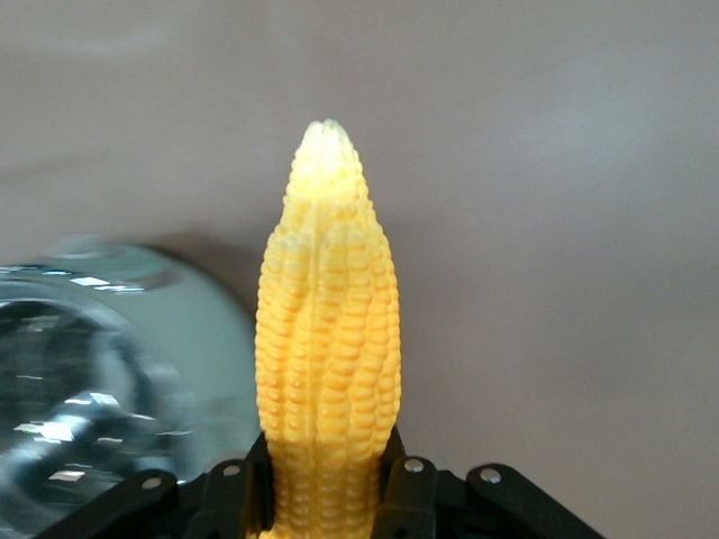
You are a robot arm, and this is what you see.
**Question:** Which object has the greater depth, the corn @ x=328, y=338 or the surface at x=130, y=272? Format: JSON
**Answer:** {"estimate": "surface at x=130, y=272"}

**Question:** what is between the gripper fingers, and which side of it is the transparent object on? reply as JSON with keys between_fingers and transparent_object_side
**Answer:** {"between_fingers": "ear of corn", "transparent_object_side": "left"}

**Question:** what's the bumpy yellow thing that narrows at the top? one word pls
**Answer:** Corn

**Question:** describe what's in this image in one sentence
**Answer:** A black two-finger gripper is holding a yellow ear of corn upright, with a clear, shiny rounded object lying on a plain greyish surface to the left.

